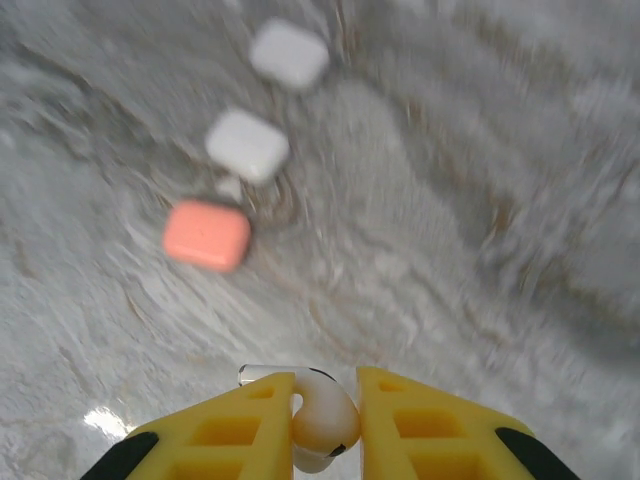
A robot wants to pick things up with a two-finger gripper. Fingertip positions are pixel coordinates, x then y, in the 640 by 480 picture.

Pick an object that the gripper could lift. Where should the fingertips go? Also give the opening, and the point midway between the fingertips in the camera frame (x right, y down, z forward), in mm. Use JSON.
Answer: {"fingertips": [[196, 281], [226, 197]], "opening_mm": 65, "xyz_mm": [-80, -1, 283]}

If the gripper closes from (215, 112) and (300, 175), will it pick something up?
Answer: Yes

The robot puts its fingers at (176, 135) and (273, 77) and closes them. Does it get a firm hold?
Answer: No

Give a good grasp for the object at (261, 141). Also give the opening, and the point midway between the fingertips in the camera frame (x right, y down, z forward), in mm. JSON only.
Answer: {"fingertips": [[224, 185], [273, 118]], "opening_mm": 65, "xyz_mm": [-55, -67, 298]}

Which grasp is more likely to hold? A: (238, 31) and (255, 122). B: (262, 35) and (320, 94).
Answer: B

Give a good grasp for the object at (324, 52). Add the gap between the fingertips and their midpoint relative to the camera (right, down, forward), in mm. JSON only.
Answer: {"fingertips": [[285, 18], [310, 106]], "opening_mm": 89, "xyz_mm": [-20, -144, 314]}

